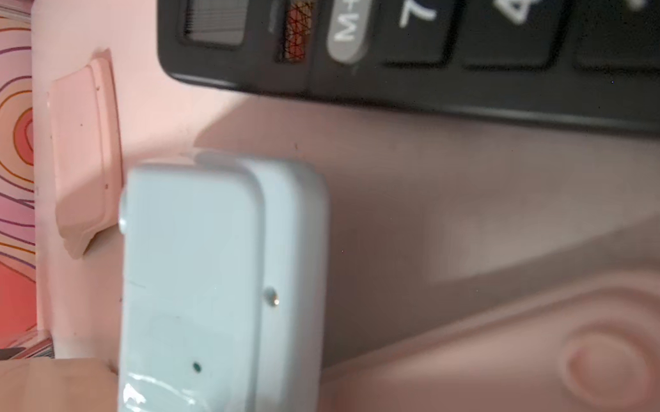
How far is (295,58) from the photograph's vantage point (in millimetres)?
113

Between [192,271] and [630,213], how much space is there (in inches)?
3.30

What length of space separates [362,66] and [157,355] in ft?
0.264

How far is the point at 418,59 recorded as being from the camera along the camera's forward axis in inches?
3.51

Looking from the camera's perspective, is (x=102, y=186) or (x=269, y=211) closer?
(x=269, y=211)

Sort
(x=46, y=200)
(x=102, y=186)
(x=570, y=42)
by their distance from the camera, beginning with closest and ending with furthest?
1. (x=570, y=42)
2. (x=102, y=186)
3. (x=46, y=200)

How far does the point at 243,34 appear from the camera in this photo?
4.62 inches

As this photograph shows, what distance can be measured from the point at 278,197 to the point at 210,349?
0.117ft

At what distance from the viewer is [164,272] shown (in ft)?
0.331

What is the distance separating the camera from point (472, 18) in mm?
83

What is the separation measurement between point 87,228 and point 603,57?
309 millimetres

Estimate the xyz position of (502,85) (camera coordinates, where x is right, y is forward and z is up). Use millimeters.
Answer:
(28, 82, 19)

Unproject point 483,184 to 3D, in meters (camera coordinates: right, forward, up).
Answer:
(0.032, 0.103, 0.004)

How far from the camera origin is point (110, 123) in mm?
294

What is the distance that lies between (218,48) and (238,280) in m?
0.066

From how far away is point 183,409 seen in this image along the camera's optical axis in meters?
0.094

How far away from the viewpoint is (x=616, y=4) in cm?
7.1

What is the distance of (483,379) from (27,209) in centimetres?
73.9

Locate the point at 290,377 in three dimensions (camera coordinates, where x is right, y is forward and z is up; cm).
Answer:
(-0.8, 8.1, -3.1)

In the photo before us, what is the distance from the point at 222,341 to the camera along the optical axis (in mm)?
88

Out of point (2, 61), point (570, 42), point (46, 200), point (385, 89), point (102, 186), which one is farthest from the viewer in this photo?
point (2, 61)

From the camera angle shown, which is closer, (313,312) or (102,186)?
(313,312)

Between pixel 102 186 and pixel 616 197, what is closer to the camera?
pixel 616 197
